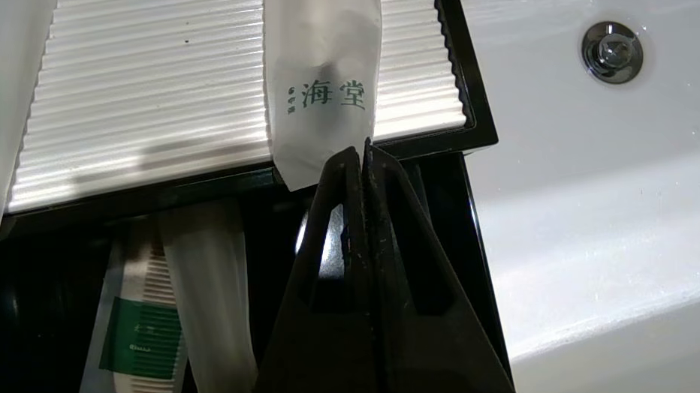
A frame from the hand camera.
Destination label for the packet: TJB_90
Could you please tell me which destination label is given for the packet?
TJB_90

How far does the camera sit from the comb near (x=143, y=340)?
18.6 centimeters

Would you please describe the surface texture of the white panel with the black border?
It has a series of parallel raised ridges running across it.

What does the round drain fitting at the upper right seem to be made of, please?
Shiny metal, possibly chrome

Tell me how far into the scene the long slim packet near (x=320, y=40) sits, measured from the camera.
14.6 centimeters

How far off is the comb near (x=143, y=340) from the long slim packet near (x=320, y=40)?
13.1 centimeters

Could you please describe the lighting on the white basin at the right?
Bright, with glossy reflections

